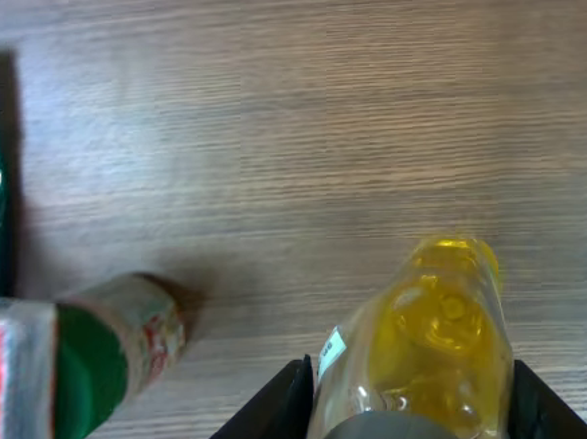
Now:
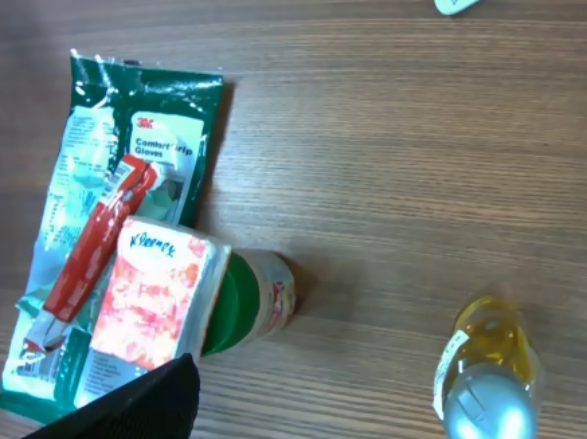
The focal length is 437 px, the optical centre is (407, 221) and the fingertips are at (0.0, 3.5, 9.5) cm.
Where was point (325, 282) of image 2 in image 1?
[216, 297]
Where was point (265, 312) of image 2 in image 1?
[140, 366]
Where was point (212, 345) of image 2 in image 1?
out of view
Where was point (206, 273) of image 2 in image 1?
[17, 364]
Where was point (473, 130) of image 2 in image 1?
[362, 77]
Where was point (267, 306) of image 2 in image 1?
[142, 358]
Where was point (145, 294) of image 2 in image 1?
out of view
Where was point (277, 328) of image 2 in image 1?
[167, 368]
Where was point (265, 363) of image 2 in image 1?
[164, 405]
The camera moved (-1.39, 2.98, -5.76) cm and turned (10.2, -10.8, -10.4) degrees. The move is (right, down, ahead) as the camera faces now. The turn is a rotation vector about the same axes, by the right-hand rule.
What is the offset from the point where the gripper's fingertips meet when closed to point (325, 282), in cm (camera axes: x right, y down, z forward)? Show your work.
In image 1: (216, 297)
Lens distortion: small
With the camera's turn undone = (216, 297) rotated by (-10.2, 10.8, 10.4) degrees = (285, 344)
Shift in y = 344 − 282 = 62 px
Pixels from centre = 344 − 221 = 123 px
Depth = (focal length × move down − pixels from centre × move ahead) ÷ shift = (437 × 2.98 − 123 × (-5.76)) ÷ 62 = (1302.26 − (-708.48)) ÷ 62 = 2010.74 ÷ 62 = 32.4 cm
Right of the camera = (x − centre x) × depth ÷ focal length = (325 − 407) × 32.4 ÷ 437 = -6.1 cm
Down from the camera = (y − centre y) × depth ÷ focal length = (282 − 221) × 32.4 ÷ 437 = 4.5 cm
From the fingertips = (right, down, depth) − fingertips = (-6.1, 4.5, 32.4) − (0.0, 3.5, 9.5) = (-6.1, 1.0, 22.9) cm
Is that point where the fingertips would close? no
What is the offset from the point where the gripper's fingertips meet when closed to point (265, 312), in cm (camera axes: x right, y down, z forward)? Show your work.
In image 1: (140, 366)
Lens distortion: small
With the camera's turn undone = (140, 366) rotated by (-10.2, 10.8, 10.4) degrees = (202, 396)
Shift in y = 396 − 312 = 84 px
Pixels from centre = 396 − 221 = 175 px
Depth = (focal length × move down − pixels from centre × move ahead) ÷ shift = (437 × 2.98 − 175 × (-5.76)) ÷ 84 = (1302.26 − (-1008)) ÷ 84 = 2310.26 ÷ 84 = 27.5 cm
Right of the camera = (x − centre x) × depth ÷ focal length = (265 − 407) × 27.5 ÷ 437 = -8.9 cm
Down from the camera = (y − centre y) × depth ÷ focal length = (312 − 221) × 27.5 ÷ 437 = 5.7 cm
From the fingertips = (right, down, depth) − fingertips = (-8.9, 5.7, 27.5) − (0.0, 3.5, 9.5) = (-8.9, 2.2, 18.0) cm
Is that point where the fingertips would close? no
